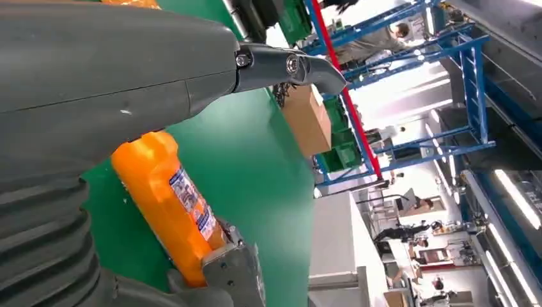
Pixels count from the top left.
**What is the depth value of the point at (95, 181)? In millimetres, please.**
Somewhere near 324 millimetres.

